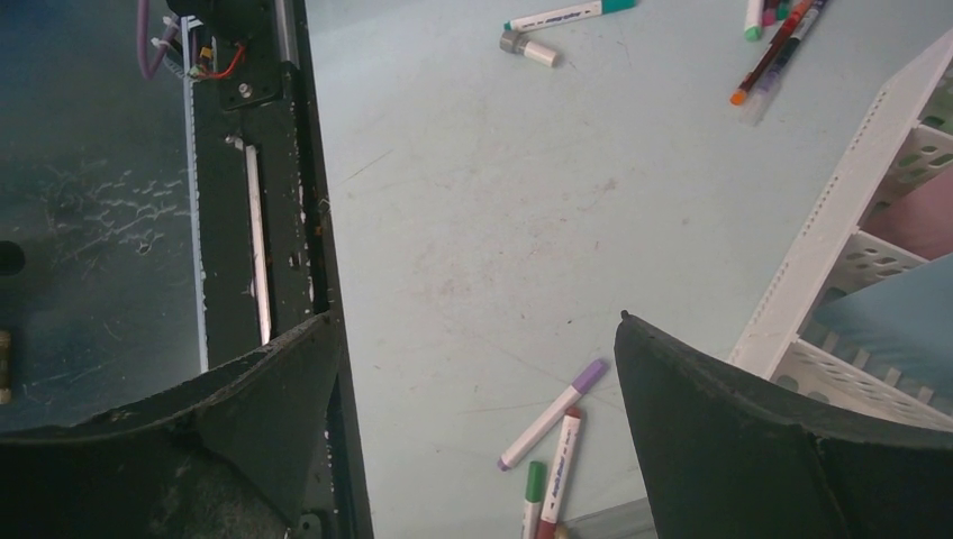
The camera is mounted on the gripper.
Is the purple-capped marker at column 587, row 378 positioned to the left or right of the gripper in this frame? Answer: Right
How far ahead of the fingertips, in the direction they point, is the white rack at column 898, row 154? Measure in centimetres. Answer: 19.0 centimetres
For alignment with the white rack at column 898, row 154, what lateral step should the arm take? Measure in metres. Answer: 0.292 metres to the right
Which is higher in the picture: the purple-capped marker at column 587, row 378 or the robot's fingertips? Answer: The robot's fingertips
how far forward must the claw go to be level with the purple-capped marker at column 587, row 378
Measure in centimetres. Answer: 10.2 centimetres
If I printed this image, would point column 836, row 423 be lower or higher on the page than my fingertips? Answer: Lower
